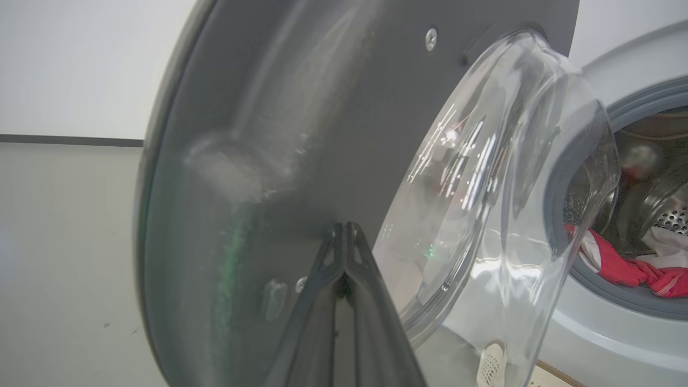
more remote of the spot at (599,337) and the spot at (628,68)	the spot at (599,337)
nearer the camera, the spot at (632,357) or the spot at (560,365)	the spot at (632,357)
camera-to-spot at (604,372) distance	43.2 cm
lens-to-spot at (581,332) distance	44.1 cm
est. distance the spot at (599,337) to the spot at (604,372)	7.1 cm
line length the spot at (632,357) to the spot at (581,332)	7.6 cm
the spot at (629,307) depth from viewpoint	39.6 cm
